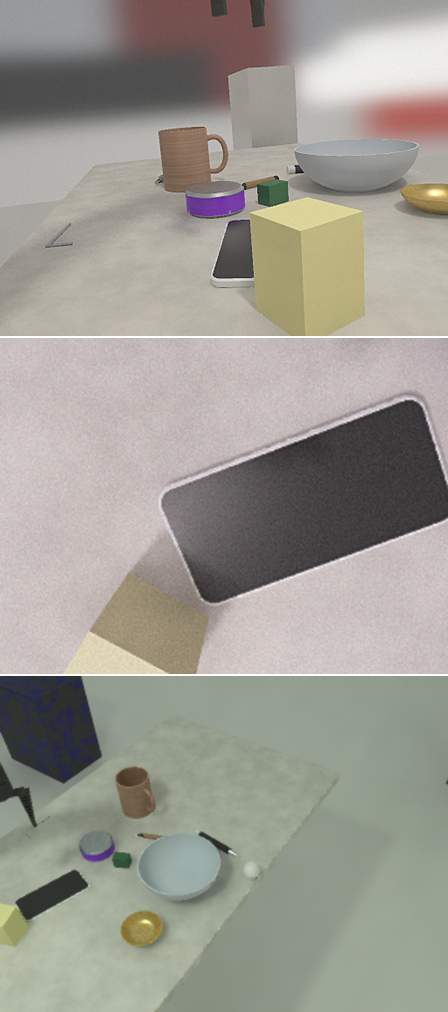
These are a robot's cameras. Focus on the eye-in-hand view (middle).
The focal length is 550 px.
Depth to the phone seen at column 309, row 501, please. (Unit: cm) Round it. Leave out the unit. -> 31
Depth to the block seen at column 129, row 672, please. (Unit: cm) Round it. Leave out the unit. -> 26
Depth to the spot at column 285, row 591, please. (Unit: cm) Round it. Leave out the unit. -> 33
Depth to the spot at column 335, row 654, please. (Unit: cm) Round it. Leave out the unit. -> 34
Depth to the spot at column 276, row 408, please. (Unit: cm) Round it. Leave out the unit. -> 30
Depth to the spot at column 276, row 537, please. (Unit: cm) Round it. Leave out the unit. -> 31
